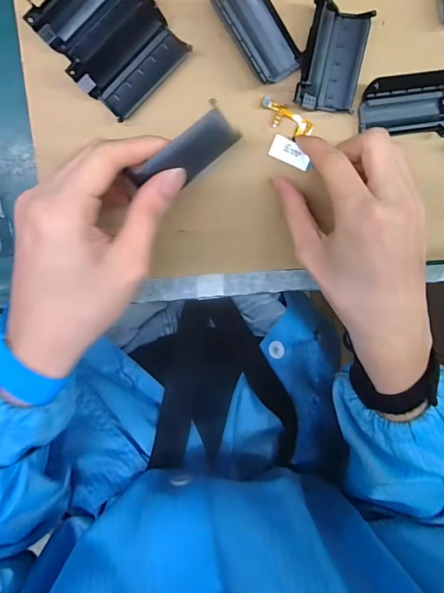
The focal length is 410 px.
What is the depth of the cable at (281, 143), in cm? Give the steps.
Opposite edges: (264, 96), (307, 170)
Actual size ~ 6.2 cm
Size in the image = sqrt((307 - 264)**2 + (170 - 96)**2) = 86 px
Distance = focal length * actual size / size in the image = 410 * 6.2 / 86 = 29.6 cm
